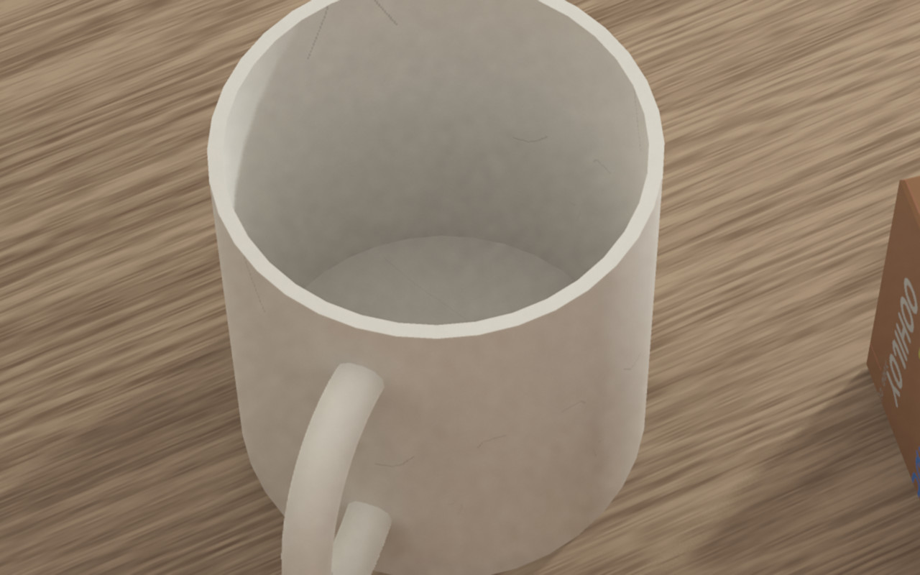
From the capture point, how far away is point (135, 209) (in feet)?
2.38

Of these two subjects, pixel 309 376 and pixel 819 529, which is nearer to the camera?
pixel 309 376

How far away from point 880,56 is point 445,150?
0.399 ft

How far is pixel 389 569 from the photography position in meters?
0.67

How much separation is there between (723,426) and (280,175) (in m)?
0.11

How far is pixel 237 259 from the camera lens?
0.61m

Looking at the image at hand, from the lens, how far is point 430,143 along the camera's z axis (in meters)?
0.69

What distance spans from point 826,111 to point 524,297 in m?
0.09

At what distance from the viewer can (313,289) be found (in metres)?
0.71

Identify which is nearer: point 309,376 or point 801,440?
point 309,376

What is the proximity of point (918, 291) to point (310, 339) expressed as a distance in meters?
0.13

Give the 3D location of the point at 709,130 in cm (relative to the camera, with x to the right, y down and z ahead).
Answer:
(5.8, -3.7, 73.7)

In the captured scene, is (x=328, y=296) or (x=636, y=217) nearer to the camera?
(x=636, y=217)

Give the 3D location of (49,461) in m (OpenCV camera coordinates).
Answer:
(-0.090, 0.038, 0.689)

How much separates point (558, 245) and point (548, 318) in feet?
0.35

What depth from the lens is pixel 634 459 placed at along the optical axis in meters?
0.69

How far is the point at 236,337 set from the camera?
644mm

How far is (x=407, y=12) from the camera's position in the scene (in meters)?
0.65

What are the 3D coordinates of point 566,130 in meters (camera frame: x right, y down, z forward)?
(0.022, -0.033, 0.667)

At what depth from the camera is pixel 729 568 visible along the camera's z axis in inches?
26.49

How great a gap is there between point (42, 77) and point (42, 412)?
0.306 ft
